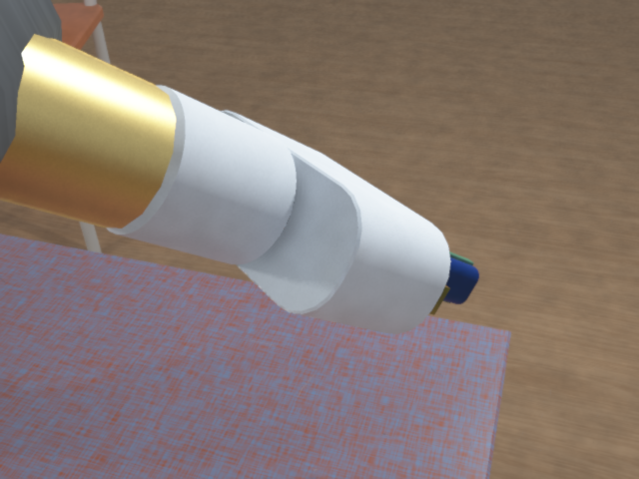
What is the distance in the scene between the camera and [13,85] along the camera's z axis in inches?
6.85

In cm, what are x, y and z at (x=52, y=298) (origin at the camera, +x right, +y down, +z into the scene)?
(-20.6, 4.6, 53.2)

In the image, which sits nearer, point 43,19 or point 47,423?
point 43,19

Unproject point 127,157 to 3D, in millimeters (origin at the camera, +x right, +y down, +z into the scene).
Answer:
(-57, -24, 203)

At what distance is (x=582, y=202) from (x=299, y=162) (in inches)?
62.89

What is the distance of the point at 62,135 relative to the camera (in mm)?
189

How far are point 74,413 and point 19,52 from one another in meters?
0.316

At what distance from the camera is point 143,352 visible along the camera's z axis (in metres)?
0.482

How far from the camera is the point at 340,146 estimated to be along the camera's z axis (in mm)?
1981

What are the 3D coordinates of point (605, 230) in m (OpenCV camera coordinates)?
(0.670, -0.022, 1.614)

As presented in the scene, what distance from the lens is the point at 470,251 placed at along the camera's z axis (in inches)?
61.58

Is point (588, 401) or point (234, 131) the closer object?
point (234, 131)

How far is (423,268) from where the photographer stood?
0.257 metres

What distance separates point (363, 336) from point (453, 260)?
16.9 centimetres

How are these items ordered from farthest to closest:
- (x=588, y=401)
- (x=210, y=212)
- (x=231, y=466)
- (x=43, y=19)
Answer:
(x=588, y=401) → (x=231, y=466) → (x=210, y=212) → (x=43, y=19)

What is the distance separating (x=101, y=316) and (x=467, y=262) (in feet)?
0.961

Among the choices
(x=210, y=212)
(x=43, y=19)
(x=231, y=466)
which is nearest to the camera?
(x=43, y=19)

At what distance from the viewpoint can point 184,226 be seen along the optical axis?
0.745ft

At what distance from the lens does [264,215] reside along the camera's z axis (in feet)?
0.795

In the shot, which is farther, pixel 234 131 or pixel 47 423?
pixel 47 423

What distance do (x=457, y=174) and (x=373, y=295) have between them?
164.1 centimetres

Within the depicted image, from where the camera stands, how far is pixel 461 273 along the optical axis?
33.6 centimetres

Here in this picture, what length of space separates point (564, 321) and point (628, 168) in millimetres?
669
